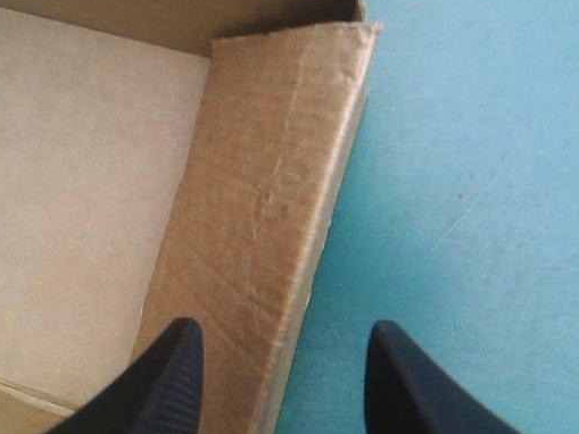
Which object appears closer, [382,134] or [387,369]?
[387,369]

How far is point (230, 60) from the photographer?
0.711 feet

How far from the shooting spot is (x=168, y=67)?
0.254 metres

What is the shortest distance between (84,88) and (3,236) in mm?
80

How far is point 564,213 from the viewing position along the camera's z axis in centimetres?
23.6

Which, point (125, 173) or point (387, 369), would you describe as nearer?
point (387, 369)

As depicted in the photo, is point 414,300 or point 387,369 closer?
point 387,369

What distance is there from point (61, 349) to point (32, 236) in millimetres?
54

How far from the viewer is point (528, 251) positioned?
0.238 m

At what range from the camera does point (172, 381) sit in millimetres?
92

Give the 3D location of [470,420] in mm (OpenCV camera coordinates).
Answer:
(26, 29, 82)

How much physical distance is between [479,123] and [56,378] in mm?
222

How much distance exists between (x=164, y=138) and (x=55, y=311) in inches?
3.79

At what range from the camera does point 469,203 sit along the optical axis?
241 mm

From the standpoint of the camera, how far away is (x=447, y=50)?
0.242 m

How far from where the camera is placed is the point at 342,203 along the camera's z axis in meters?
0.247

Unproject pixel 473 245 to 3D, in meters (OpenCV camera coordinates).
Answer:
(0.078, 0.012, 0.240)

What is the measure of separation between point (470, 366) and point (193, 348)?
0.547ft

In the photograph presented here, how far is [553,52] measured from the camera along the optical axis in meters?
0.237

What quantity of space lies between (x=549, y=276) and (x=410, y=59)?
4.26 inches

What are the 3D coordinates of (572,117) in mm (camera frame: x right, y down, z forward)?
(116, -41, 236)
